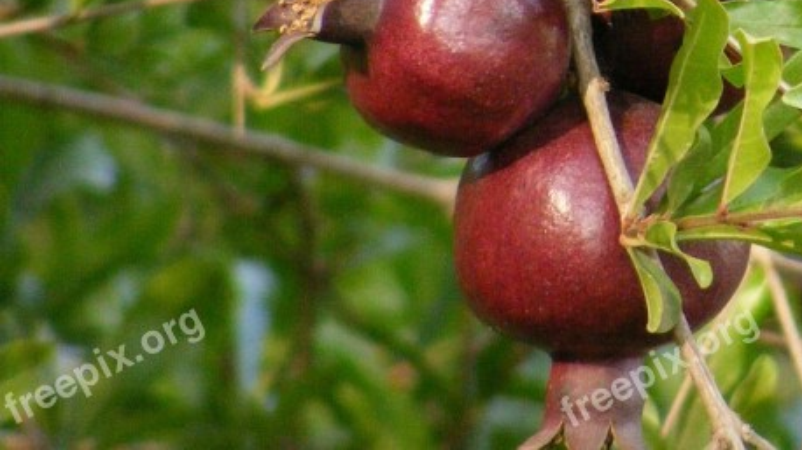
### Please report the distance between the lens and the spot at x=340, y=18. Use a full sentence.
The distance from the camera to the spot at x=340, y=18 is 62.3 centimetres.

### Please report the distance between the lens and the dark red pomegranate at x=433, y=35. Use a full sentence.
The distance from the camera to the dark red pomegranate at x=433, y=35 is 61.3 centimetres.

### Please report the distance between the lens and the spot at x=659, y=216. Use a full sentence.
The distance from the camera to the spot at x=659, y=216 is 59.7 centimetres.

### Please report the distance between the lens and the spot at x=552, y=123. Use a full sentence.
The distance from the camera to the spot at x=552, y=123 is 62.8 centimetres.

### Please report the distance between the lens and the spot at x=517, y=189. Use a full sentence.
The distance from the camera to the spot at x=517, y=189 is 61.7 centimetres.

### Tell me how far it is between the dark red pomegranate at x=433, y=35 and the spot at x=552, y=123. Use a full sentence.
distance from the dark red pomegranate at x=433, y=35 to the spot at x=552, y=123 is roughly 3.7 centimetres

